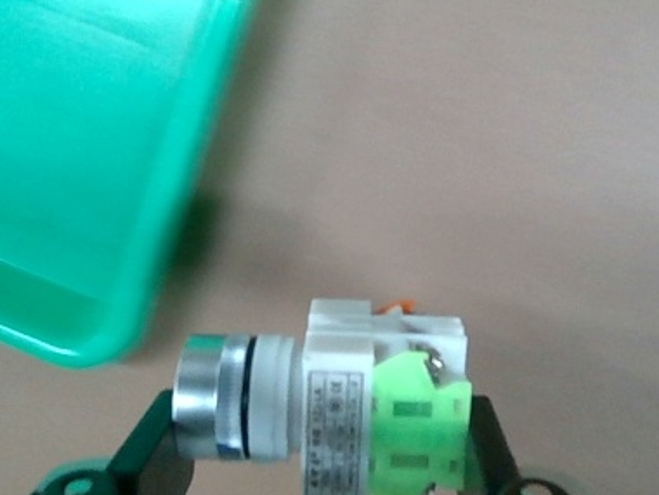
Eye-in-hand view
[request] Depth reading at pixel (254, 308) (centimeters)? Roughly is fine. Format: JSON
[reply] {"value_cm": 28}
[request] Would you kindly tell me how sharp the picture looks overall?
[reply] Rather soft and slightly blurry
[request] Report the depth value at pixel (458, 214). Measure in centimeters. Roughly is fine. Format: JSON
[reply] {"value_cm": 26}
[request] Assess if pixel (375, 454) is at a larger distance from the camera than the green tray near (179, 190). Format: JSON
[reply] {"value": false}
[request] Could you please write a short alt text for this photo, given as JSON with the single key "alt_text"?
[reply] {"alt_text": "A switch-like part with a silver cylindrical end and a white and bright green body sits between dark gripper fingers, near a green tray on a brownish surface."}
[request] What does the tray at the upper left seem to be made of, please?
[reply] Smooth, shiny plastic
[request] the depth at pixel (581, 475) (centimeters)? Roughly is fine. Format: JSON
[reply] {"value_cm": 27}
